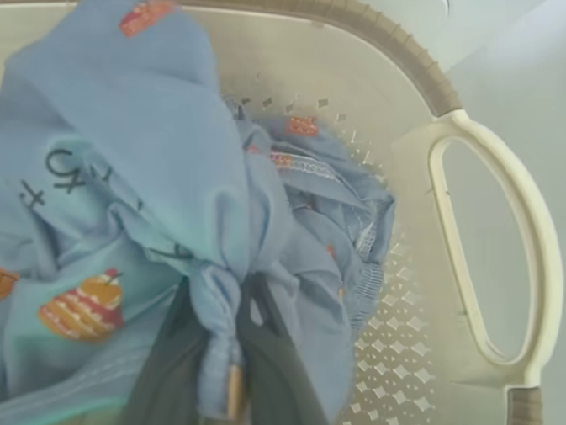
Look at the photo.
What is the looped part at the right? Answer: A cream basket handle
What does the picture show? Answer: A gripper holds part of a blue printed cloth above a pale plastic basket with more blue fabric in it.
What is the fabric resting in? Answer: It is in a pale plastic basket with small holes.
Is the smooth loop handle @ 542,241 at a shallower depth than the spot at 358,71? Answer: yes
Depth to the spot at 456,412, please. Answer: 199 millimeters
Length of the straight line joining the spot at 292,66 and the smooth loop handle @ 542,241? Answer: 123 millimeters
